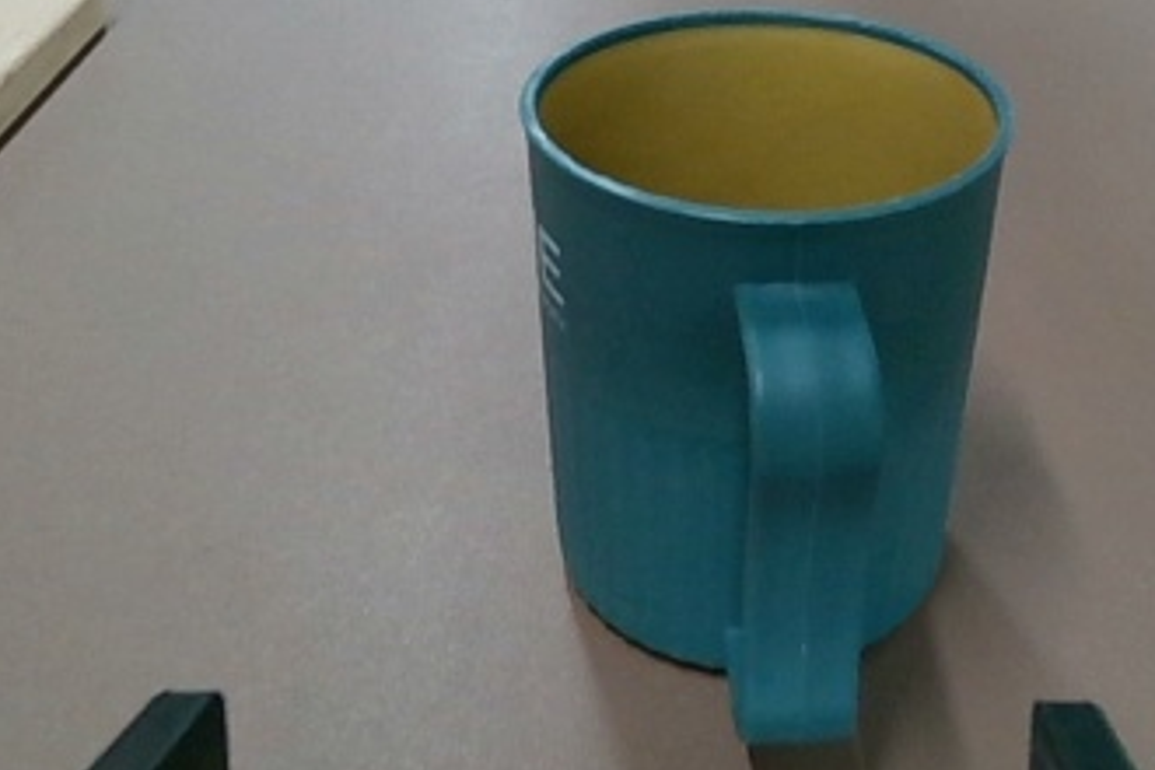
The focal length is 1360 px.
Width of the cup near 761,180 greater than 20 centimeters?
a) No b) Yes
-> a
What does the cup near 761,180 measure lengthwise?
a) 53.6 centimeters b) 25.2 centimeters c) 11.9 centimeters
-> c
